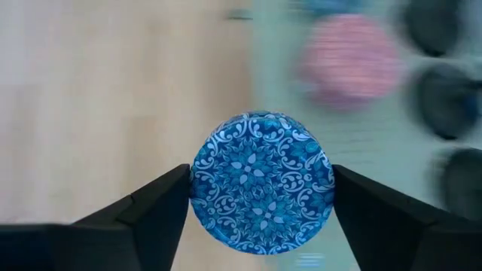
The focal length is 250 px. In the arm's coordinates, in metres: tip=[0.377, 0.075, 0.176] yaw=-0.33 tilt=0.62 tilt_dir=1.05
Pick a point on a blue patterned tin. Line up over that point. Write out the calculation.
Blue patterned tin: at (262, 187)
Spot straight below the gripper: (263, 175)
Gap right in the image ≈ -0.003 m
Gap up in the image ≈ -0.005 m
Image right, in the arm's axes = (cos(yaw), sin(yaw)) = (cos(-0.33), sin(-0.33)) = (0.946, -0.324)
Image up, in the arm's axes = (-sin(yaw), cos(yaw)) = (0.324, 0.946)
Move = gap right · image right + gap up · image up = -0.003 · (0.946, -0.324) + (-0.005) · (0.324, 0.946) = (-0.004, -0.004) m
Goal = tip + move = (0.377, 0.075) + (-0.004, -0.004) = (0.373, 0.071) m
Length of the move = √((-0.004)² + (-0.004)²) = 0.006 m
Lined up before moving (within 0.02 m)? 0.006 < 0.02, so yes
